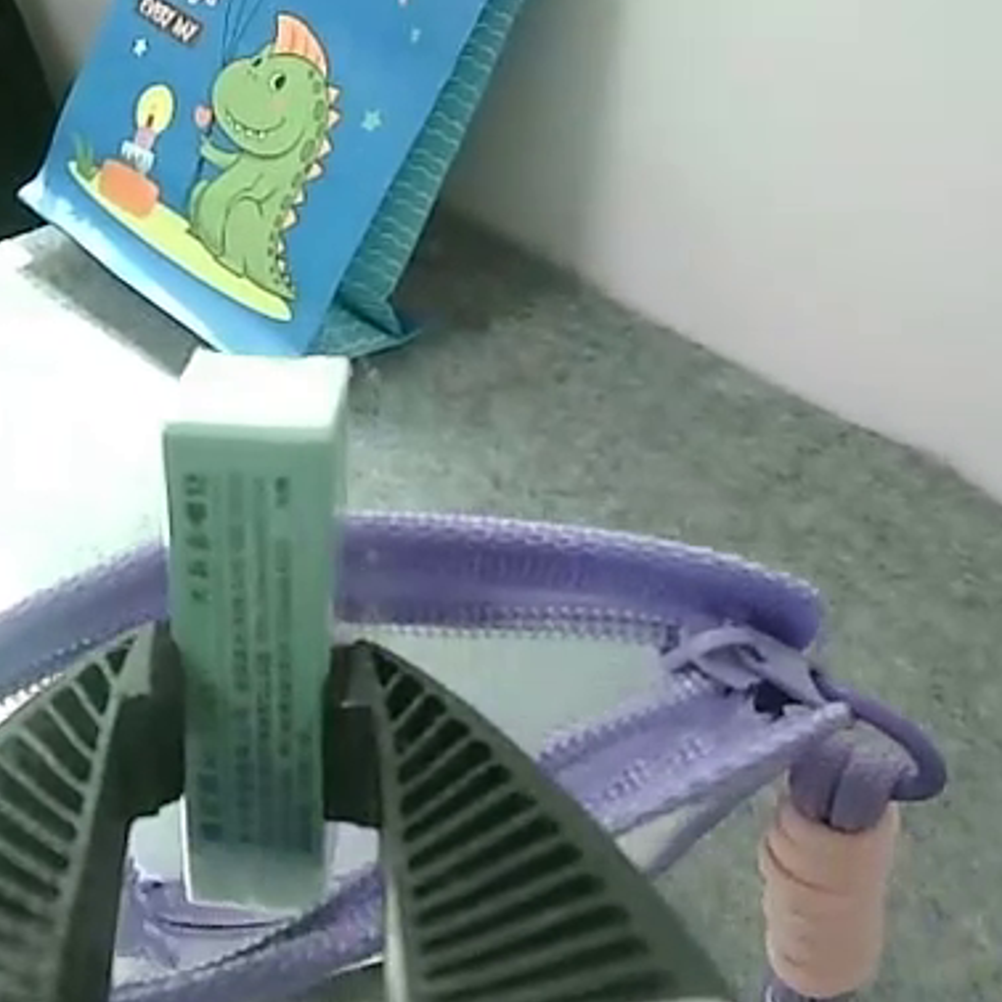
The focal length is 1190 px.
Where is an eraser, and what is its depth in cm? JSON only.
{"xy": [258, 433], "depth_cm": 10.6}
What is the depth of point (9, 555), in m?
0.409
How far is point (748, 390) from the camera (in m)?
0.463
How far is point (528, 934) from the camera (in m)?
0.086
